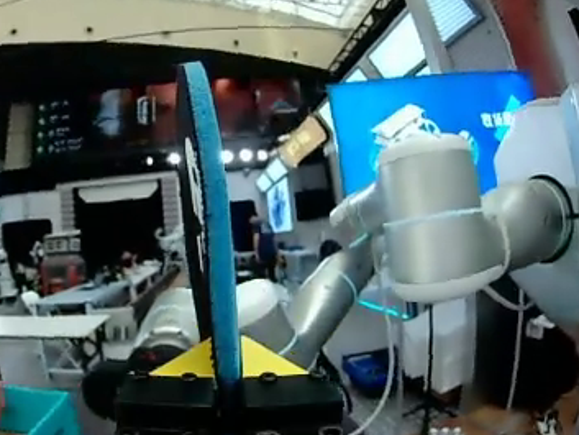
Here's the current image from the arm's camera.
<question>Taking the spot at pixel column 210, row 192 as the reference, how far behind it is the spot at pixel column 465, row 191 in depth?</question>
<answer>0.8 ft</answer>
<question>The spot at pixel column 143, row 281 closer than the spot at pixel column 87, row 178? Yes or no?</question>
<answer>yes</answer>
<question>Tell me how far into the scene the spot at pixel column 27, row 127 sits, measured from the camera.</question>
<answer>17.8 ft</answer>
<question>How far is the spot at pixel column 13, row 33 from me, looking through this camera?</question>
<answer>13.7 ft</answer>
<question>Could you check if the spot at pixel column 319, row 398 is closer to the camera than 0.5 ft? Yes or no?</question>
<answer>yes</answer>
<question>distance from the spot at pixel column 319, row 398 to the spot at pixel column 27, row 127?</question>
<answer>25.4 ft</answer>
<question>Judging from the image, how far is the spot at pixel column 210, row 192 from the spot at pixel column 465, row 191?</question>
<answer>1.0 ft</answer>
